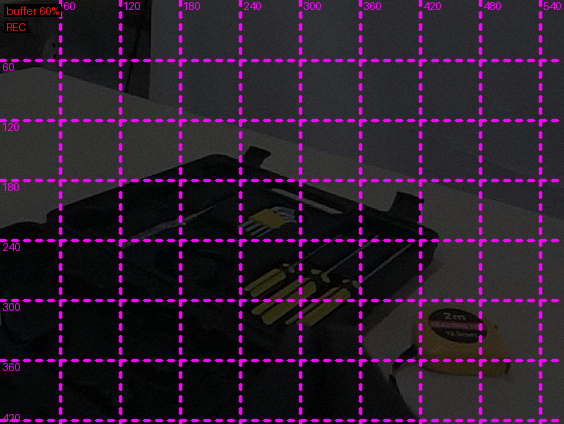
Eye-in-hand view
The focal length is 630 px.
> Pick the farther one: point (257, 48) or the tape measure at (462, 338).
Point (257, 48).
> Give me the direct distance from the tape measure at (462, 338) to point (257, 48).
781 mm.
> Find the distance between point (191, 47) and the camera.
1164 mm.
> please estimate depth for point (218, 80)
1165 mm.
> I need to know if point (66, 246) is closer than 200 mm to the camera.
Nope.
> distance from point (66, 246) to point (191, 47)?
748 mm.
